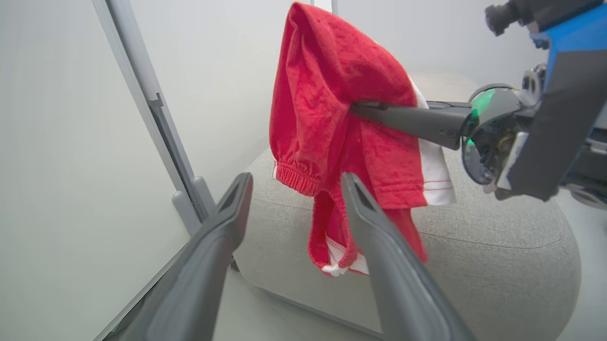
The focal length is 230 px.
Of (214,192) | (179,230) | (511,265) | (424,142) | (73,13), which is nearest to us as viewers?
(424,142)

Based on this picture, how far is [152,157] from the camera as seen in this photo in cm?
57.4

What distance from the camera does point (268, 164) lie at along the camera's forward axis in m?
0.488

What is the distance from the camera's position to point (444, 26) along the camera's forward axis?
1042 mm

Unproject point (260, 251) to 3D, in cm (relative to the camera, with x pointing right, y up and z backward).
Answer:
(-8.1, -16.4, -42.6)

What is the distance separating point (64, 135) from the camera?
1.350 ft

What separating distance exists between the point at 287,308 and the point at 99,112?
610 millimetres

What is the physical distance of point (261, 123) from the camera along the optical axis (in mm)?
989

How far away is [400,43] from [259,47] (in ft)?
2.433

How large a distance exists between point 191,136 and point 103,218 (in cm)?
29.8

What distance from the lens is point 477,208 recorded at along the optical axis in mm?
298

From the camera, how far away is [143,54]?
0.531m

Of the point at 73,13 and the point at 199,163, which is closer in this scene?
the point at 73,13

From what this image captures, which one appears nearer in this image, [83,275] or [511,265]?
[511,265]

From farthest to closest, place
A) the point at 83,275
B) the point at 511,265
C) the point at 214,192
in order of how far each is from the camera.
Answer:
the point at 214,192
the point at 83,275
the point at 511,265

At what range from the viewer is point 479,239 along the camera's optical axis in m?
0.275

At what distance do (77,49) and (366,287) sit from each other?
2.181ft

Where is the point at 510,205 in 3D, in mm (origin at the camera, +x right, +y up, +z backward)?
(267, -56, -293)

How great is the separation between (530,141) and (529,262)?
24.6 cm

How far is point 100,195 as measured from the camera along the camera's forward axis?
47.6cm

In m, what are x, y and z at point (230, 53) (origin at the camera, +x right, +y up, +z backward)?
(-0.252, 0.375, -0.782)

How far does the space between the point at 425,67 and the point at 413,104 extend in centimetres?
122.2

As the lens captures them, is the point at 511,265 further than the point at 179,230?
No
